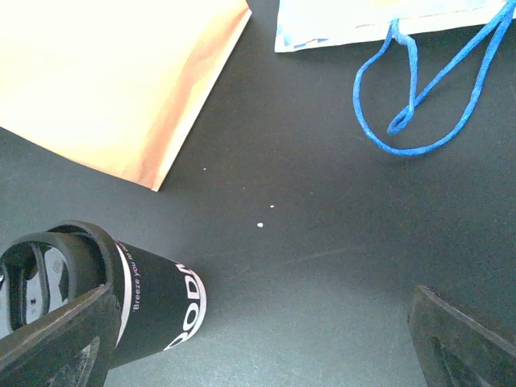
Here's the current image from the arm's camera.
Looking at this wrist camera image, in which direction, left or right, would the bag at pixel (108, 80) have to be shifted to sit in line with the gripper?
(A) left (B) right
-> (B)
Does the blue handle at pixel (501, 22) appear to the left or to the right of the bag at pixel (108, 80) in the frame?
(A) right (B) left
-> (A)
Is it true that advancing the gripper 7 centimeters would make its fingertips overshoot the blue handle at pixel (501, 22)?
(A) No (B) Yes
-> (A)
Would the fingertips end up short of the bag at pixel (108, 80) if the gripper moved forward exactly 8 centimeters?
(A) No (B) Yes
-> (B)
